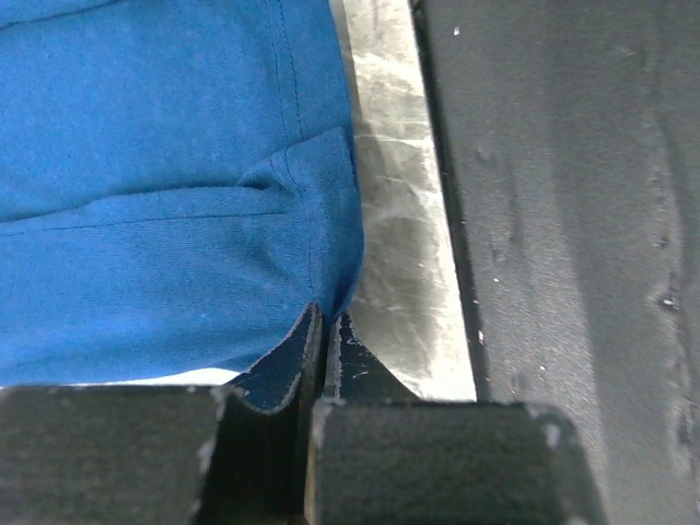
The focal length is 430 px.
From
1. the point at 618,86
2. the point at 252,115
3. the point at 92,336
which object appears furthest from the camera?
the point at 92,336

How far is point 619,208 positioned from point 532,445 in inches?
5.17

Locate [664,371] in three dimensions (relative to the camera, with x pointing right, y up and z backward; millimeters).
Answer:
(103, -35, -138)

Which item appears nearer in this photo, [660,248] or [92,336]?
[660,248]

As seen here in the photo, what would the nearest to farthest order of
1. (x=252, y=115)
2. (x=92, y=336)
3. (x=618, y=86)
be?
(x=618, y=86) → (x=252, y=115) → (x=92, y=336)

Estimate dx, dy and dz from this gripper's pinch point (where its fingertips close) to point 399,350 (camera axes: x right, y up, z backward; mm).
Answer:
(25, -15, -13)

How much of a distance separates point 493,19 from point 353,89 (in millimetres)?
51

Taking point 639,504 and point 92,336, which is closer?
point 639,504

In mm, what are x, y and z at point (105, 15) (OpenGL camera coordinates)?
(-96, 99, -167)

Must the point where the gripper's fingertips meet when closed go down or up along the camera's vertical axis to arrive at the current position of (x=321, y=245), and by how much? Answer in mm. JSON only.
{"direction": "up", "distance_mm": 24}

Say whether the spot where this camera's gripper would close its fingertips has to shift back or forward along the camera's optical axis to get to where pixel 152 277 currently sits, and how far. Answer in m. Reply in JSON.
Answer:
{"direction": "forward", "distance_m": 0.022}

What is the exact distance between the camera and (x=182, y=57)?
0.534 feet

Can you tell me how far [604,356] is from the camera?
5.60 inches

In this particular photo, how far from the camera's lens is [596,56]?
0.132 m

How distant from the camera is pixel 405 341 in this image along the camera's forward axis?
0.530ft

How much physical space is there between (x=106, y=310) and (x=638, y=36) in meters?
0.214

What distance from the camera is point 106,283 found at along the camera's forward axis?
0.581 feet

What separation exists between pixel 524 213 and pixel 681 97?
0.055 meters

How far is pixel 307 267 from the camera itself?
6.20 inches

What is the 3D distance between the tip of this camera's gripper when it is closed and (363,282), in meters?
0.021

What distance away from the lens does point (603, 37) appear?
0.130 m

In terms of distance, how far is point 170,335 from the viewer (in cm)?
17.4

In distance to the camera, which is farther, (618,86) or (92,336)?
(92,336)

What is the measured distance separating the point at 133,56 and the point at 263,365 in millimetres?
144

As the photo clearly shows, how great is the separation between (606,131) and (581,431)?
3.98 inches

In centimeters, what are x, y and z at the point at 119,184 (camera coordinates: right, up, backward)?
(-9.5, 3.4, -17.6)

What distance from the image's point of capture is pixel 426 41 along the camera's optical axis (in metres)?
0.145
